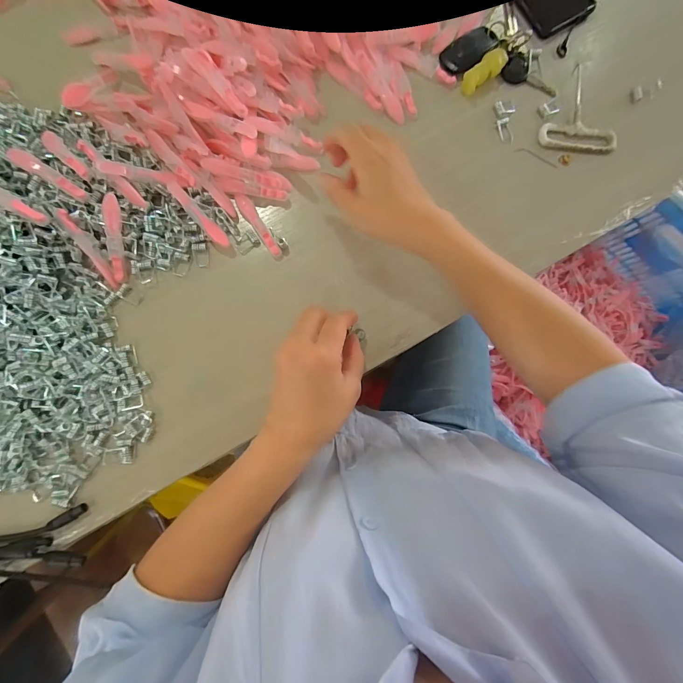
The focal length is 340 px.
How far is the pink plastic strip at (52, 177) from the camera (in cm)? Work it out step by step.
Edges: (7, 150), (88, 196)
True size ≈ 8.5 cm
Size in pixels = √((88 − 7)² + (196 − 150)²) = 93 px
Depth = focal length × true size ÷ size in pixels = 340 × 8.5 ÷ 93 = 31.1 cm
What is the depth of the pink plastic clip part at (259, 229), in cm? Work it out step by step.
Edges: (238, 194), (277, 257)
True size ≈ 7.5 cm
Size in pixels = √((277 − 238)² + (257 − 194)²) = 74 px
Depth = focal length × true size ÷ size in pixels = 340 × 7.5 ÷ 74 = 34.5 cm
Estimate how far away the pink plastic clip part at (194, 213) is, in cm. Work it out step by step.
Edges: (167, 182), (228, 247)
True size ≈ 8.7 cm
Size in pixels = √((228 − 167)² + (247 − 182)²) = 89 px
Depth = focal length × true size ÷ size in pixels = 340 × 8.7 ÷ 89 = 33.2 cm
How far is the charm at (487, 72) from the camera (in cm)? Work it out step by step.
Edges: (461, 92), (506, 51)
True size ≈ 6.5 cm
Size in pixels = √((506 − 461)² + (92 − 51)²) = 61 px
Depth = focal length × true size ÷ size in pixels = 340 × 6.5 ÷ 61 = 36.2 cm
